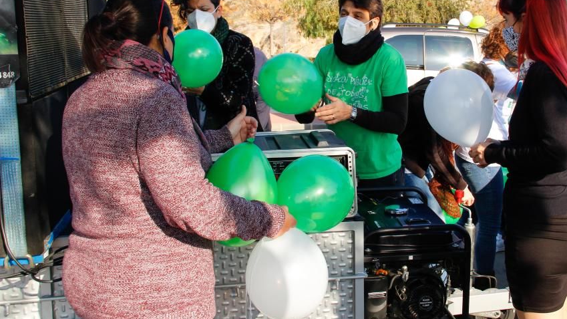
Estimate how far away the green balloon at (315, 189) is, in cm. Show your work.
Edges: (277, 194), (355, 194)
Real size ≈ 30.1 cm
Size in pixels = 355 - 277 = 78 px
Focal length ≈ 550 px
Distance from the camera = focal length × real size / size in pixels = 550 × 30.1 / 78 = 212.2 cm
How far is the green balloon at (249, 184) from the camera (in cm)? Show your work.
Edges: (234, 145), (252, 242)
Real size ≈ 34.3 cm
Size in pixels = √((252 - 234)² + (242 - 145)²) = 99 px
Distance from the camera = focal length × real size / size in pixels = 550 × 34.3 / 99 = 190.6 cm
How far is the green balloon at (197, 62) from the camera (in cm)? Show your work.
Edges: (197, 29), (197, 88)
Real size ≈ 30.6 cm
Size in pixels = 88 - 29 = 59 px
Distance from the camera = focal length × real size / size in pixels = 550 × 30.6 / 59 = 285.3 cm
